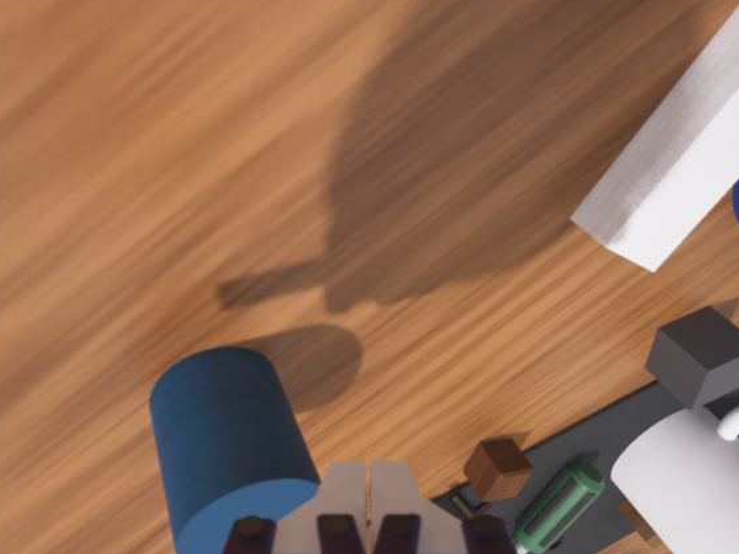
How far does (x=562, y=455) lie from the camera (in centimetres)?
29.0

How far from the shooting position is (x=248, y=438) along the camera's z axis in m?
0.137

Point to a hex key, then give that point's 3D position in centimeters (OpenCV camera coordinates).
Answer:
[466,508], at (4.6, 11.0, 27.1)

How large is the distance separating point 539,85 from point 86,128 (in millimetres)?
108

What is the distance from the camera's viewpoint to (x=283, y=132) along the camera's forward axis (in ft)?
0.431

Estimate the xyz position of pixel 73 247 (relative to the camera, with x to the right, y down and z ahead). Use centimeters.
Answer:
(-6.5, -0.6, 12.7)

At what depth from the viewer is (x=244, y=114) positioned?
0.125 metres

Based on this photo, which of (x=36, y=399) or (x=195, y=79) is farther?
(x=36, y=399)

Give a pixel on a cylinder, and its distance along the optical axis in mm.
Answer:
(226, 450), 134 mm

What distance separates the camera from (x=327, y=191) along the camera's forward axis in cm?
14.5

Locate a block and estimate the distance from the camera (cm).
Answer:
[715,119], 16.2 cm

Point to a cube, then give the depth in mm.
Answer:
(701, 356), 241 mm

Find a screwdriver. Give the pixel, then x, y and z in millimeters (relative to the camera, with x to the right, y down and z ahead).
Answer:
(558, 507), at (96, 117, 292)

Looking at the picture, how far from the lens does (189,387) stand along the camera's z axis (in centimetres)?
15.0

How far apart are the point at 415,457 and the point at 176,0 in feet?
0.620

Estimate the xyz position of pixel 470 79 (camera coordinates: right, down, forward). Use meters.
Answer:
(0.024, -0.047, 0.143)

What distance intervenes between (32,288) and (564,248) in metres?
0.156

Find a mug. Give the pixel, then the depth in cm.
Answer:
(729, 499), 27.9 cm

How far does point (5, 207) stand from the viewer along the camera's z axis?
116mm

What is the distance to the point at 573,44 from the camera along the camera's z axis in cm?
15.0

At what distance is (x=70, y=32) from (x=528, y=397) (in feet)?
0.687
